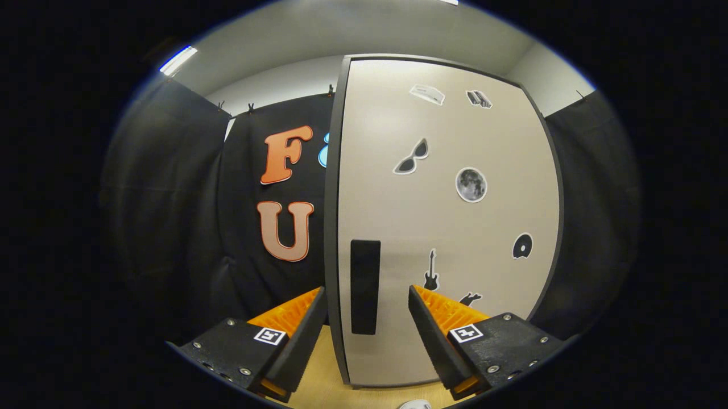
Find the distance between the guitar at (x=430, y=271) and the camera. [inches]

Its depth is about 8.2in.

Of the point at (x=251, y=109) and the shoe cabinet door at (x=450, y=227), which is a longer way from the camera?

I think the point at (x=251, y=109).

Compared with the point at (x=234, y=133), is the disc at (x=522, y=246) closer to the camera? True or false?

true

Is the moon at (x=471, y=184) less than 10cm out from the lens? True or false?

false

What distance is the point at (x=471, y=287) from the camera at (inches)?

It's roughly 8.0in from the lens.

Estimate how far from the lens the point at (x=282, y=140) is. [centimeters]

Depth: 93.0cm.

